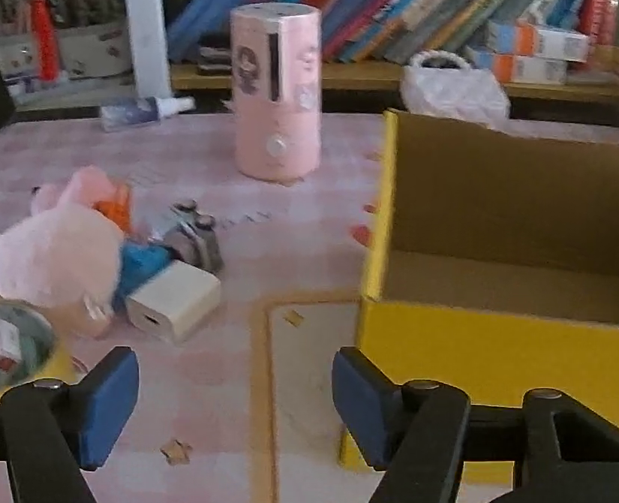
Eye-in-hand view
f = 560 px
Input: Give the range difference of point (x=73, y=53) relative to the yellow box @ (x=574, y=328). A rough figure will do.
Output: ~598 mm
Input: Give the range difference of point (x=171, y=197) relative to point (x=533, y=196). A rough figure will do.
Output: ~117 mm
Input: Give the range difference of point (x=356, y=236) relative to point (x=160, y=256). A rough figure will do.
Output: ~91 mm
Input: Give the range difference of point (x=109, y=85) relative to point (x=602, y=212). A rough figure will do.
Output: ~396 mm
